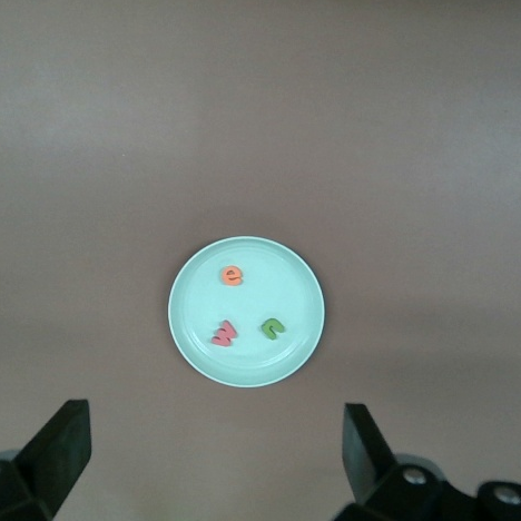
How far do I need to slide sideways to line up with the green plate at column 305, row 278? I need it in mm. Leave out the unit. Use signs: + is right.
87

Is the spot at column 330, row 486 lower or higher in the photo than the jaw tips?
lower

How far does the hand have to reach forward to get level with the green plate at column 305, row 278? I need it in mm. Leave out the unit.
385

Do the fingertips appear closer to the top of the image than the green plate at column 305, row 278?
no

